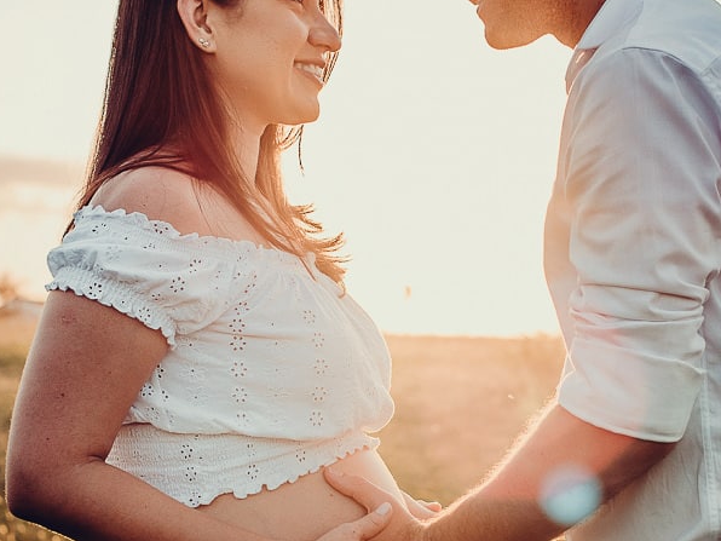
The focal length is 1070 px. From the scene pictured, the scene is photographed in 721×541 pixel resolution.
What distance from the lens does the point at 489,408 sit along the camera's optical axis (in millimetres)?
8837

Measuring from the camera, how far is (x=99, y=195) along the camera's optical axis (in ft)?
7.51

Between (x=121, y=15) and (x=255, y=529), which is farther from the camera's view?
(x=121, y=15)

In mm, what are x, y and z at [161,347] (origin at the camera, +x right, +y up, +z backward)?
(-381, -150, -2121)

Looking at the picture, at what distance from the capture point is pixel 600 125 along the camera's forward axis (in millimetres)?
1826

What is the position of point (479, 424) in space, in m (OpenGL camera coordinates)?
(0.95, -1.23, -8.49)

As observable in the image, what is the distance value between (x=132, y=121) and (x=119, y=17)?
12.3 inches

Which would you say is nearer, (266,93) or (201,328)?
(201,328)

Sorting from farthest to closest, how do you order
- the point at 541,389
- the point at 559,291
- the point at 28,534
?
1. the point at 541,389
2. the point at 28,534
3. the point at 559,291

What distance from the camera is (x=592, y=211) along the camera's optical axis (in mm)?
1826

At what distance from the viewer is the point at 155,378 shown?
7.16 feet

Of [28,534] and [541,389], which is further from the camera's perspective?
[541,389]

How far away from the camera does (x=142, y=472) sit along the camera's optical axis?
2205mm

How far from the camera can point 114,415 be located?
6.82 ft

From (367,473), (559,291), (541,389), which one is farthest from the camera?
(541,389)

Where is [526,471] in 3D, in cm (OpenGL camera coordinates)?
(30, -36, -188)

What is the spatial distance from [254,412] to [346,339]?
0.91ft

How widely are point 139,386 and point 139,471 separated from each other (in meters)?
0.21

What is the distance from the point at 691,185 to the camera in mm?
1754

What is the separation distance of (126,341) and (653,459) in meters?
1.00

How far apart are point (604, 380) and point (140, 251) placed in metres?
0.92

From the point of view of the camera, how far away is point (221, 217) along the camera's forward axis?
2.36m

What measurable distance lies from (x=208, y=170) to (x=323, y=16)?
2.04ft
